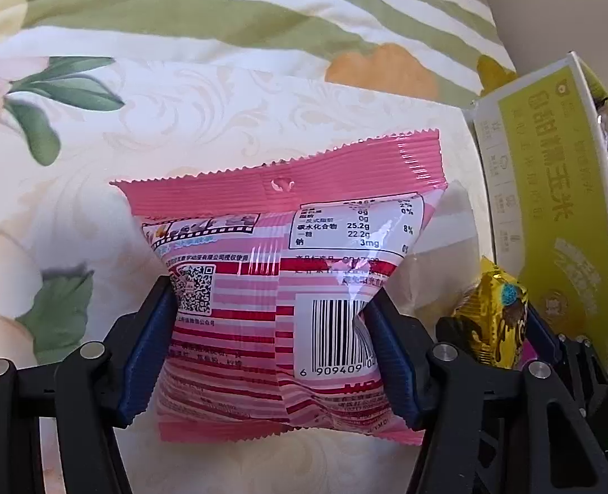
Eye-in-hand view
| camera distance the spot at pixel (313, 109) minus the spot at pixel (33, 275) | 3.3 in |
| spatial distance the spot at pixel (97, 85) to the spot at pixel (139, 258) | 3.5 in |
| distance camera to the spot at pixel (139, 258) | 5.4 in |
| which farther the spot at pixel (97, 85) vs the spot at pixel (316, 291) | the spot at pixel (97, 85) |
